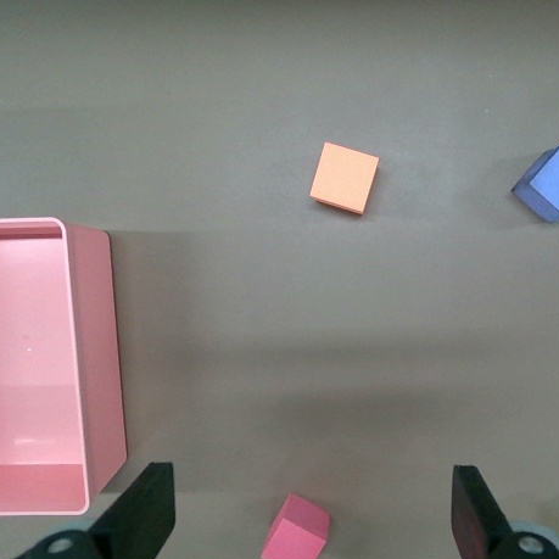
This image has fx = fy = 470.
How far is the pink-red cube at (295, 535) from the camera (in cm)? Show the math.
True size ≈ 6.4 cm
Edges: (273, 523), (321, 549)
Size in the image = √((321 − 273)² + (549 − 523)²) = 55 px
Depth = focal length × true size ÷ size in the image = 470 × 6.4 ÷ 55 = 54.7 cm
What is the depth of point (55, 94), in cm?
56.1
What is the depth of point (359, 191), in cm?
50.3
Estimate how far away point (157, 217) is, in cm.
57.4
